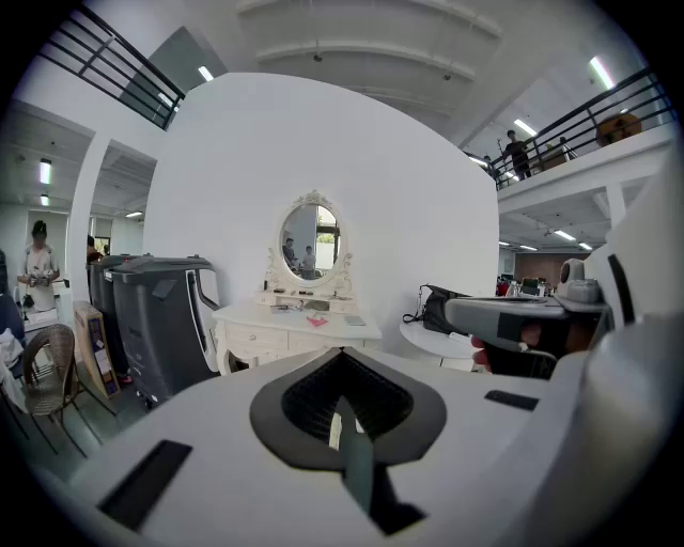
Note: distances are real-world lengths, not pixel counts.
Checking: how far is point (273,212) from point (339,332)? 97.3 centimeters
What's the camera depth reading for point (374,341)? 77.2 centimeters
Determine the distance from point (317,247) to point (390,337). 89.3 centimeters
